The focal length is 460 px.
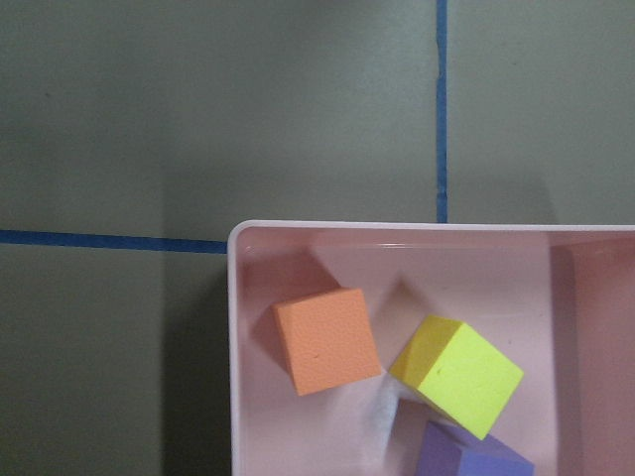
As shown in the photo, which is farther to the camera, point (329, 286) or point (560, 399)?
point (560, 399)

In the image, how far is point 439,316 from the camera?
0.376 m

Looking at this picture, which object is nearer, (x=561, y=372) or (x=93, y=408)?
(x=93, y=408)

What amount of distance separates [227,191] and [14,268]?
0.168 meters

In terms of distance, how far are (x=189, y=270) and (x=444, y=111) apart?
9.91 inches

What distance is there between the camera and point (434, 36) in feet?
1.316

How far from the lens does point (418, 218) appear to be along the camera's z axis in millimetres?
392

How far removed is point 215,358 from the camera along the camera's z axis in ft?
1.177

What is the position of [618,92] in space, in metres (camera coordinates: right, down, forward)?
(0.274, -0.135, 0.419)

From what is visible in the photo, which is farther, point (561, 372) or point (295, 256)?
point (561, 372)

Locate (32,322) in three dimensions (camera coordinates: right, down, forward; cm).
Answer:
(-21.3, 6.1, 34.3)

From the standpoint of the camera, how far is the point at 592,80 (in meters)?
0.417

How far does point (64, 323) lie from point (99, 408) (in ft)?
0.226

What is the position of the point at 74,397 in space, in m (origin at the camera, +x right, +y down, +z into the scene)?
(-0.182, 0.117, 0.345)

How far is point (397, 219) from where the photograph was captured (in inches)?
15.33

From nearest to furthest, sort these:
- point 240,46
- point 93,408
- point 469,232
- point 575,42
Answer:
point 469,232, point 93,408, point 240,46, point 575,42

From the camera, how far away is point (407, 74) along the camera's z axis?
0.396 metres

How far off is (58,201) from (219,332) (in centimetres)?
16.0

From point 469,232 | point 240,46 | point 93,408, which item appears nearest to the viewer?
point 469,232

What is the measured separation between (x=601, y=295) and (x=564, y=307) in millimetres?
33

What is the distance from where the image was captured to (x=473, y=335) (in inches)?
12.88

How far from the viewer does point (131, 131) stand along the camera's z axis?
1.200 feet

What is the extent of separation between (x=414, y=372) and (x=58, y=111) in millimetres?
336
